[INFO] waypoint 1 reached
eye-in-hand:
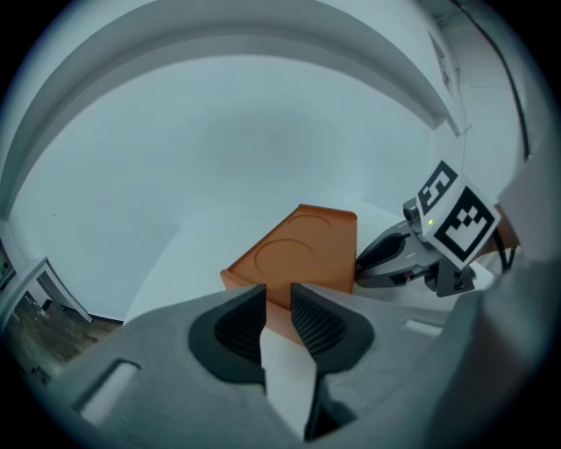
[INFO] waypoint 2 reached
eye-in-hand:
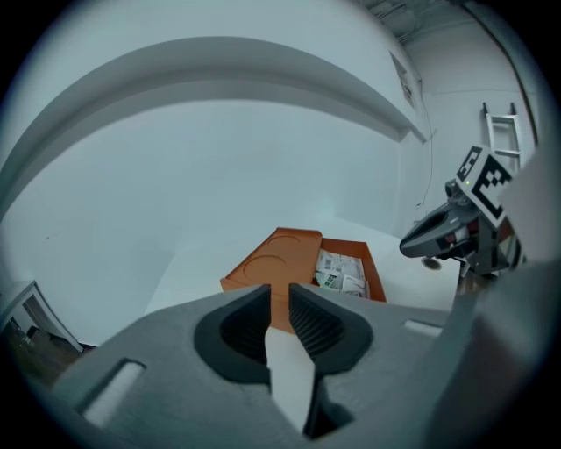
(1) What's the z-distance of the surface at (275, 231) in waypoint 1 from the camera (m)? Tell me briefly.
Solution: 0.207m.
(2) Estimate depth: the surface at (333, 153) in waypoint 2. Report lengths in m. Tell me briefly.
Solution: 0.599m or so.
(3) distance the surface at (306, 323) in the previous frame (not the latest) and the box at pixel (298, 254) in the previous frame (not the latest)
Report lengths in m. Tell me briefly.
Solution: Best guess: 0.092m.
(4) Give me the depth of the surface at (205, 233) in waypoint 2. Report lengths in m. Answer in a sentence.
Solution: I'd say 0.476m.
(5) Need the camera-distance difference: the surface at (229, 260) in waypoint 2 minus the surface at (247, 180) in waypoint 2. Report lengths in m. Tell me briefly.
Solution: Looks like -0.081m.
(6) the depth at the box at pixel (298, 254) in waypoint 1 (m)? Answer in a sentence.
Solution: It's roughly 0.164m from the lens.
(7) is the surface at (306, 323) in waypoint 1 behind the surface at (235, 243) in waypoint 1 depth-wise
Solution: No
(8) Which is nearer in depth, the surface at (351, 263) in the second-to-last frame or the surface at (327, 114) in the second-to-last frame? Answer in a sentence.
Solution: The surface at (351, 263) in the second-to-last frame is closer to the camera.
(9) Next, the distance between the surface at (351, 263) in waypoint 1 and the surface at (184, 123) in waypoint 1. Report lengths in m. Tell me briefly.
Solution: 0.534m or so.
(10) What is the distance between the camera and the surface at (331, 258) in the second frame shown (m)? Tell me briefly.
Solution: 0.327m or so.
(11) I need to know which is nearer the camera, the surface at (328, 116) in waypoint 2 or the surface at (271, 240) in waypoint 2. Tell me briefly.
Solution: the surface at (271, 240) in waypoint 2
